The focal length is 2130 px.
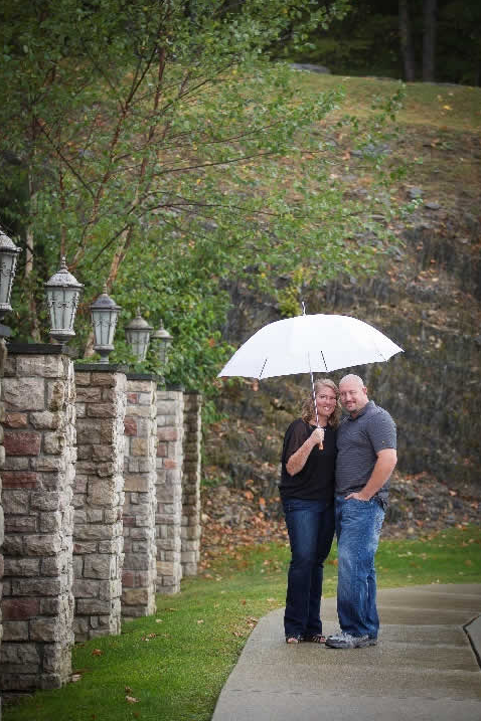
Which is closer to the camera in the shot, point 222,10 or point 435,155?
point 222,10

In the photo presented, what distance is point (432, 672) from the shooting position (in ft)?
46.0

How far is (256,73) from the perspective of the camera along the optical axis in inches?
1136

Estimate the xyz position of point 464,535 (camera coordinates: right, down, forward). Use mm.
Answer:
(4412, 3450, 41876)

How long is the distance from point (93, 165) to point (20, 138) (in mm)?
1240

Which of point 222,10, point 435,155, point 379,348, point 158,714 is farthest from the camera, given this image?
point 435,155

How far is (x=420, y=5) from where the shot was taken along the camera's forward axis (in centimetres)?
7873

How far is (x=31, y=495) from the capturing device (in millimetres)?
15268

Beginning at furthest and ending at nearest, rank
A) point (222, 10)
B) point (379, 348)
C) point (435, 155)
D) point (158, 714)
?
point (435, 155)
point (222, 10)
point (379, 348)
point (158, 714)

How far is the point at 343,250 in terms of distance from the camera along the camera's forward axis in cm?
2989

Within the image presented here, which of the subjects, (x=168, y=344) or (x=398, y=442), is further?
(x=398, y=442)

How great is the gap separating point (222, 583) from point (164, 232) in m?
5.48

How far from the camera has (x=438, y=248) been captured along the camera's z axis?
58.1 m

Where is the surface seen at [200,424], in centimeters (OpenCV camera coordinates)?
(-69, 112, 3681)

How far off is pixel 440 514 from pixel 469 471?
12.2 ft

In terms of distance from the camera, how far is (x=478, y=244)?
59.0 meters

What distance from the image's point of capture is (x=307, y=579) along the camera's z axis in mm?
16080

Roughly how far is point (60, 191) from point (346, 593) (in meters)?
14.5

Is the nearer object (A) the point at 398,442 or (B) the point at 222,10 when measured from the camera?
(B) the point at 222,10

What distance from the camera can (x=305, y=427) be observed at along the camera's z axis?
15953 mm

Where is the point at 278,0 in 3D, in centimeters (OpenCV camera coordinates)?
(51, -484, 2854)

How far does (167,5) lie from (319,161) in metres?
3.43

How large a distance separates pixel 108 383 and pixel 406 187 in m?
45.2
